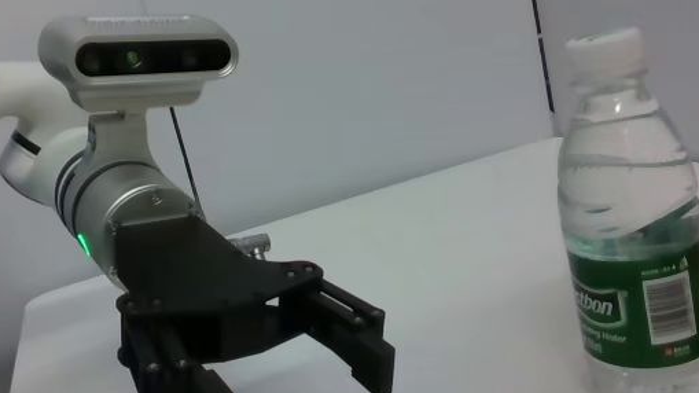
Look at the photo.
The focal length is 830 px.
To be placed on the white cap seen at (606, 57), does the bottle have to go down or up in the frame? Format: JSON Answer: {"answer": "up"}
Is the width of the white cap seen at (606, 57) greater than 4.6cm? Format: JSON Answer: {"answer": false}
